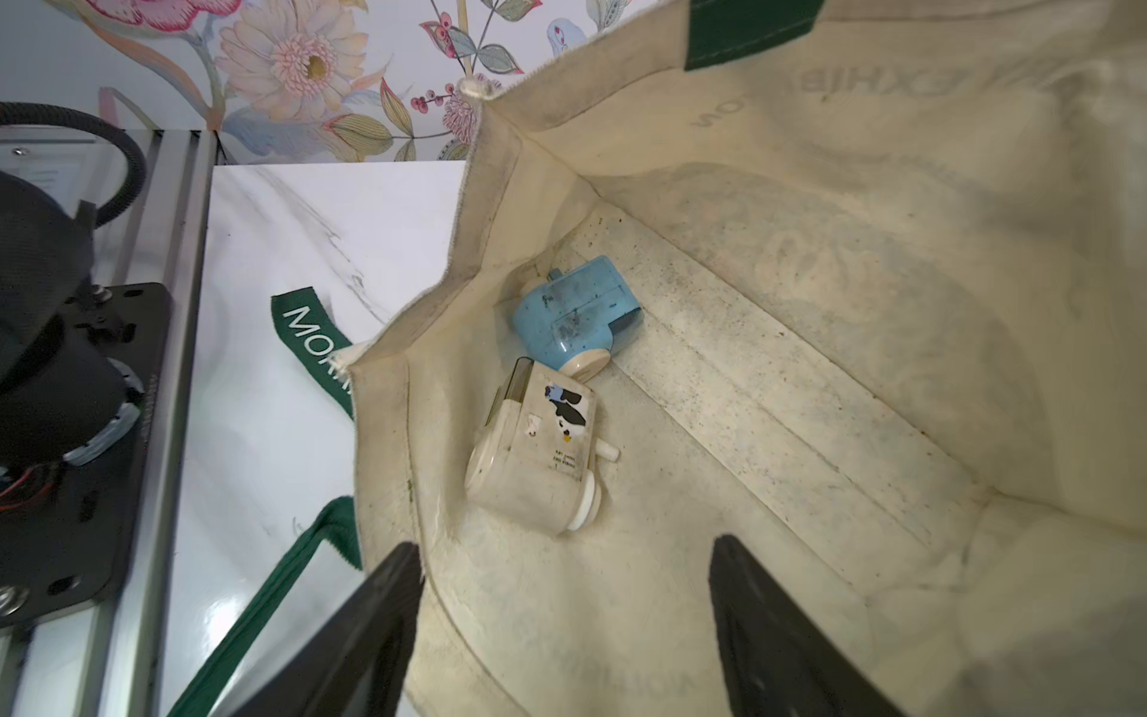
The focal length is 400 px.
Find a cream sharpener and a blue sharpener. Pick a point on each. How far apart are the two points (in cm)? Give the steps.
Cream sharpener: pixel (541, 458), depth ≈ 23.0 cm
Blue sharpener: pixel (570, 317), depth ≈ 28.7 cm
Gap in the image plane ≈ 8.1 cm
Depth gap = 28.7 − 23.0 = 5.7 cm
Total distance = √(gap in the image plane² + depth gap²) = √(8.1² + 5.7²) = 9.9 cm
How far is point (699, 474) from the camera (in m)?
0.299
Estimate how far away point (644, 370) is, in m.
0.328
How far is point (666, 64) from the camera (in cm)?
14.7
